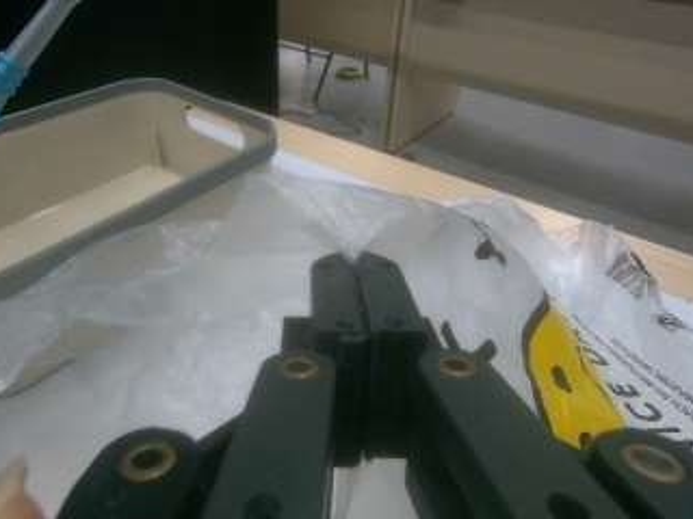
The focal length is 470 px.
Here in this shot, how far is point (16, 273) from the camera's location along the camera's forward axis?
8.85 inches

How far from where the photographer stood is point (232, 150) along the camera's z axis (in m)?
0.408

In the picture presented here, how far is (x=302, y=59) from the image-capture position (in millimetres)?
2726

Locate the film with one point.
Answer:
(356,221)

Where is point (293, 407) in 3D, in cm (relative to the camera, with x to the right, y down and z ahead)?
(-0.7, 1.9, 6.1)

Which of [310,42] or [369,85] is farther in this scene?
[369,85]

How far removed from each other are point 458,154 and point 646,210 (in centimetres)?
69.9

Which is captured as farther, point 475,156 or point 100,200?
point 475,156

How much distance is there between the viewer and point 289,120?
2121 millimetres

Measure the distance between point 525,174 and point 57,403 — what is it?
1.894 meters

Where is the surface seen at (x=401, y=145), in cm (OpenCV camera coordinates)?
(22.8, -47.9, 200.6)

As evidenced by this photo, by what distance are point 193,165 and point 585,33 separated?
1346mm

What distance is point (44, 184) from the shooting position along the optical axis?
39.6 centimetres

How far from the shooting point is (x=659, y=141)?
7.097 ft

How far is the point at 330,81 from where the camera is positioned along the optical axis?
97.69 inches

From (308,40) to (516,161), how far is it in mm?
970

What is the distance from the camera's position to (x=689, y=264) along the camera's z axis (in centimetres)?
43.0

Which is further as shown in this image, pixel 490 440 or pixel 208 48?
pixel 208 48
